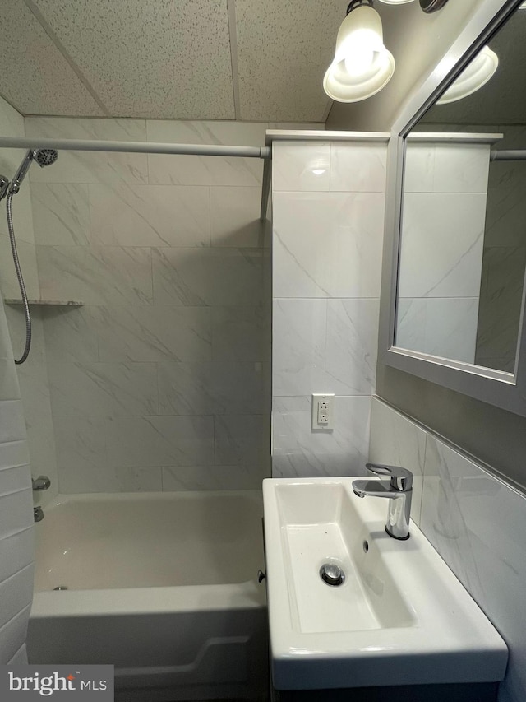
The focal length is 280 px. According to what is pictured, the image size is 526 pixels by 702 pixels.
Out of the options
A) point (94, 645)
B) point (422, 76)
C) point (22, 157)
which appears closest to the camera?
point (422, 76)

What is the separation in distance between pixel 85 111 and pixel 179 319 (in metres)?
1.11

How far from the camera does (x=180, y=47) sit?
1054mm

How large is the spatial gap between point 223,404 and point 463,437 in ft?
4.03

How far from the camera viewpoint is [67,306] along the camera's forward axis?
1.53 meters

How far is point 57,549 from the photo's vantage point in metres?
1.52

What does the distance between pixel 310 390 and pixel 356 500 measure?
0.35 m

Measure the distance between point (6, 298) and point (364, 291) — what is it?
5.13 feet

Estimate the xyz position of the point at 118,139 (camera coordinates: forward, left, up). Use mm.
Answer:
(1452, 743, 1087)

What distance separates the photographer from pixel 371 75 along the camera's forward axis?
2.39 ft

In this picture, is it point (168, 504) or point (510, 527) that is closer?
point (510, 527)

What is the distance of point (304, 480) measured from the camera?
0.91m

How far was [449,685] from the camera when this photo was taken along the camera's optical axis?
467 mm

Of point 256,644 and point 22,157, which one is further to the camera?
point 22,157

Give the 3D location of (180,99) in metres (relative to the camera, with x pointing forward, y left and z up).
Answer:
(1.32, 0.39, 1.17)

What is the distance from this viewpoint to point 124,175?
1.47 meters

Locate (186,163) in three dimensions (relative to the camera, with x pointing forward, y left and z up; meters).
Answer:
(1.47, 0.40, 0.98)

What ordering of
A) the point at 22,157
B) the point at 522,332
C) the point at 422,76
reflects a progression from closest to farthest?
the point at 522,332
the point at 422,76
the point at 22,157

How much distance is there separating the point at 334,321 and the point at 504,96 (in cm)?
61

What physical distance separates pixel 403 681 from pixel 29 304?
1759 mm

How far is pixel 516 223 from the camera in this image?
1.54 ft

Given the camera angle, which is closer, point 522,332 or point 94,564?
point 522,332

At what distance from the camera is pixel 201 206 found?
4.95 feet
